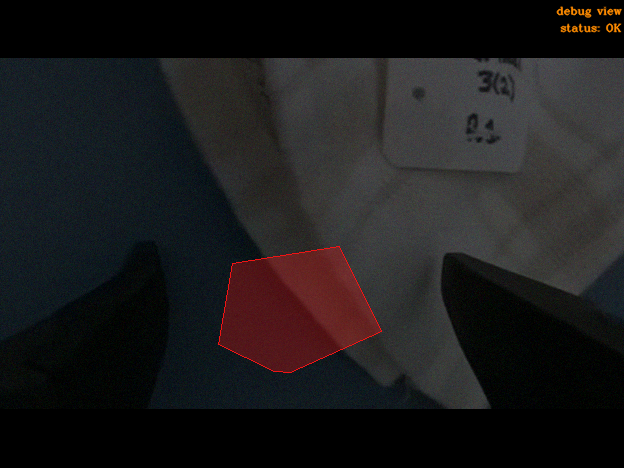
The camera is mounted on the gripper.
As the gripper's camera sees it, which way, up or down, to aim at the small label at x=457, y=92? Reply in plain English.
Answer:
In my own camera frame, to point at the small label at x=457, y=92 I have to go up.
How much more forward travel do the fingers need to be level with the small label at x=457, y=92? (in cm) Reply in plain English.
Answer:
Along the tool axis, the small label at x=457, y=92 sits beyond the tool tip by 2.2 cm.
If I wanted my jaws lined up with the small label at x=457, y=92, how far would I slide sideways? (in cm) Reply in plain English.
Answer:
The left-right offset of the small label at x=457, y=92 with respect to the end effector is 3.9 cm right.
